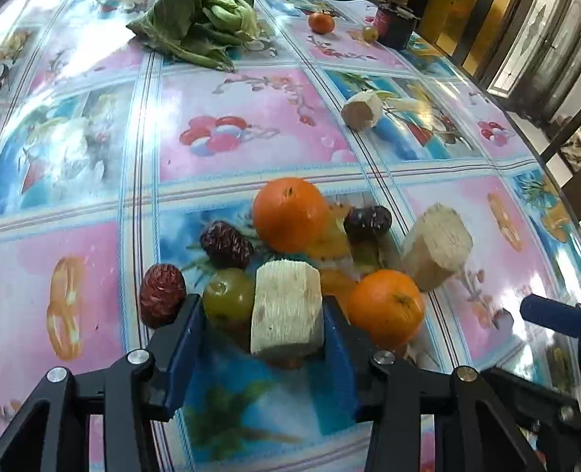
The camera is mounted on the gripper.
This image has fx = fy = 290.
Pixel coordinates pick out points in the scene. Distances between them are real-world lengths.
[INFO] the point at <375, 361> / the point at <189, 289> distance: 3.4 inches
[INFO] the point at <379, 203> ↔ the point at <88, 354> distance: 7.0 inches
[INFO] range the point at <259, 165> to the point at <71, 176>: 4.8 inches
[INFO] deeper of the point at <115, 355> and the point at <71, 176>: the point at <71, 176>
[INFO] depth to the point at <189, 289>: 5.0 inches
[INFO] proximity winner the point at <375, 361> vs the point at <259, 165>: the point at <375, 361>
[INFO] lens-to-point at <88, 354> distance: 3.9 inches
[INFO] depth to the point at <379, 203>: 6.8 inches
